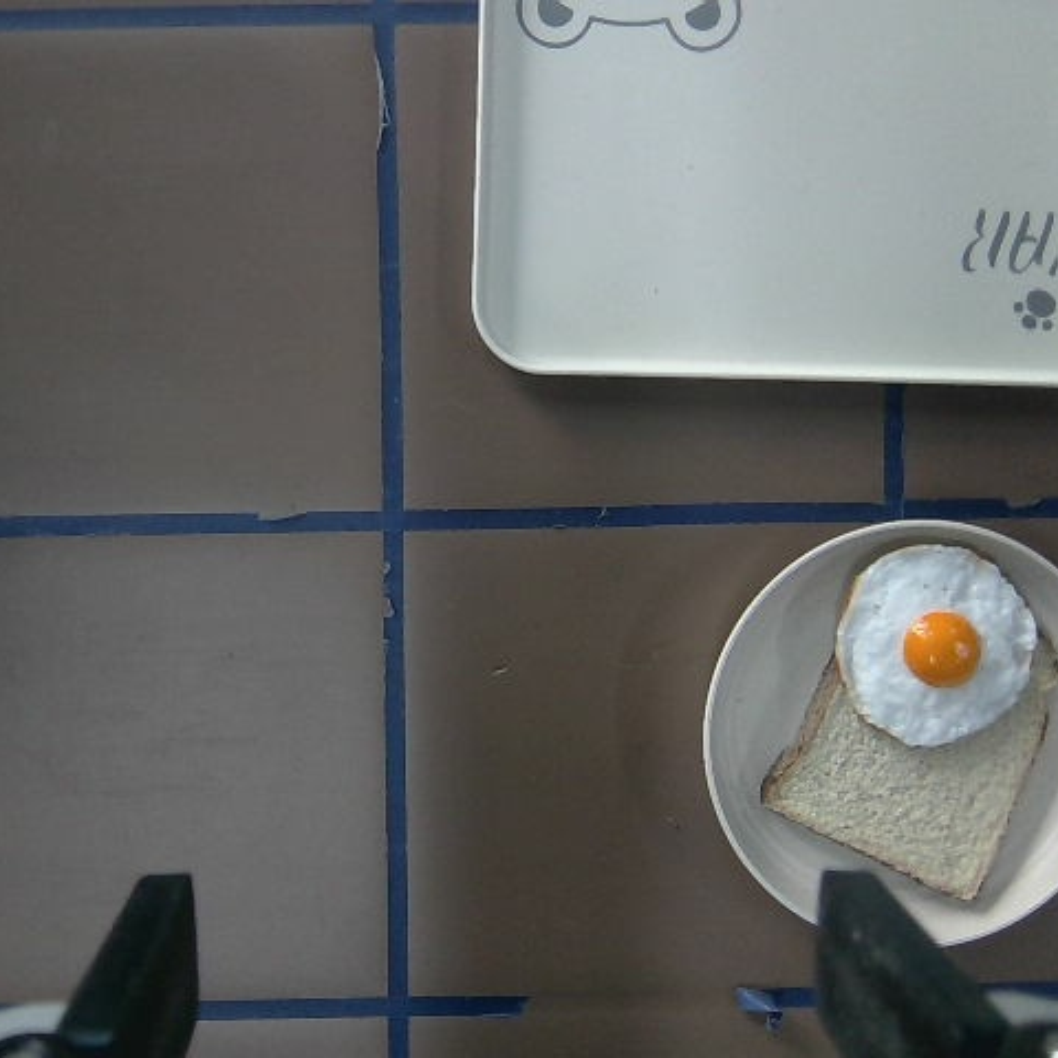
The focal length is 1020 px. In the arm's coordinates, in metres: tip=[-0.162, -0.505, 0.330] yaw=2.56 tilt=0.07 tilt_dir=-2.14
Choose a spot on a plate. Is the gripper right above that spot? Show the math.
Plate: pixel (776, 651)
Spot straight below the gripper: (445, 626)
Gap right in the image ≈ 0.159 m
Gap up in the image ≈ -0.012 m
Image right, in the arm's axes = (cos(yaw), sin(yaw)) = (cos(2.56), sin(2.56)) = (-0.836, 0.549)
Image up, in the arm's axes = (-sin(yaw), cos(yaw)) = (-0.549, -0.836)
Move = gap right × image right + gap up × image up = 0.159 × (-0.836, 0.549) + (-0.012) × (-0.549, -0.836) = (-0.126, 0.097) m
New position = tip + move = (-0.162, -0.505) + (-0.126, 0.097) = (-0.288, -0.408) m
Length of the move = √((-0.126)² + 0.097²) = 0.159 m
Lined up (within 0.02 m)? 0.159 ≥ 0.02, so no
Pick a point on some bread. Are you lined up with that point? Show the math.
Bread: pixel (920, 810)
Spot straight below the gripper: (445, 626)
Gap right in the image ≈ 0.221 m
Gap up in the image ≈ -0.085 m
Image right, in the arm's axes = (cos(yaw), sin(yaw)) = (cos(2.56), sin(2.56)) = (-0.836, 0.549)
Image up, in the arm's axes = (-sin(yaw), cos(yaw)) = (-0.549, -0.836)
Move = gap right × image right + gap up × image up = 0.221 × (-0.836, 0.549) + (-0.085) × (-0.549, -0.836) = (-0.138, 0.192) m
New position = tip + move = (-0.162, -0.505) + (-0.138, 0.192) = (-0.300, -0.313) m
Length of the move = √((-0.138)² + 0.192²) = 0.236 m
Lined up (within 0.02 m)? 0.236 ≥ 0.02, so no
